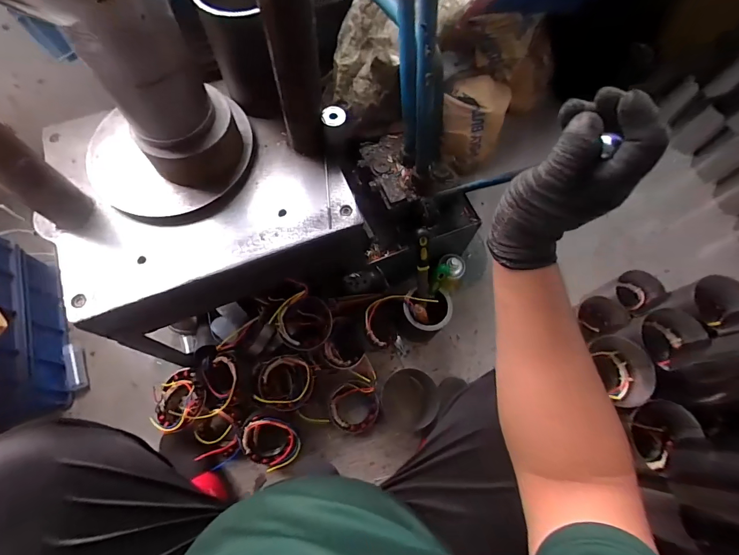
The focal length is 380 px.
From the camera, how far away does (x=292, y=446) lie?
0.805 metres

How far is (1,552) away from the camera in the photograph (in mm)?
398

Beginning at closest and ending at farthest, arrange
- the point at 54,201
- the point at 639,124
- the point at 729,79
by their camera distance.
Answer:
the point at 639,124 < the point at 54,201 < the point at 729,79

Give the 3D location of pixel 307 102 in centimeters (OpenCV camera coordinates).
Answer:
(-9.5, -26.4, 57.2)

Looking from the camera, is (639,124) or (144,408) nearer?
(639,124)

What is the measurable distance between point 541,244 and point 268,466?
2.460 ft

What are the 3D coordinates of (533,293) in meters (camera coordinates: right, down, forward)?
(0.152, 0.015, 0.354)

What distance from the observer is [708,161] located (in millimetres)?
1231

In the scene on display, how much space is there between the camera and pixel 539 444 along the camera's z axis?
364 mm

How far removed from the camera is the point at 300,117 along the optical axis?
1.936 ft

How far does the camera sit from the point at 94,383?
36.04 inches

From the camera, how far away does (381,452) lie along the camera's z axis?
0.905 meters

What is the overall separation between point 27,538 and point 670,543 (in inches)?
36.89

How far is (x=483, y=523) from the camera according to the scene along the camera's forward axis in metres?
0.446

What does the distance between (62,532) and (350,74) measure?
836 millimetres

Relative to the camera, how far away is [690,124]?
1156 mm

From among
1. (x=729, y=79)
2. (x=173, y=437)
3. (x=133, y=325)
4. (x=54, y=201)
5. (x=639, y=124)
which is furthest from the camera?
(x=729, y=79)

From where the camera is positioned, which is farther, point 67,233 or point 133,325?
point 133,325

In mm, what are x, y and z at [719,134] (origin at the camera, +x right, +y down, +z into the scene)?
(1088, -444, 1199)

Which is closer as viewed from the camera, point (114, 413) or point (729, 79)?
point (114, 413)

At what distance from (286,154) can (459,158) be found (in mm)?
687

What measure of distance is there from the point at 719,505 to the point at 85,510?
85.1 cm

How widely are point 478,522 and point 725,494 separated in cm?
38.3
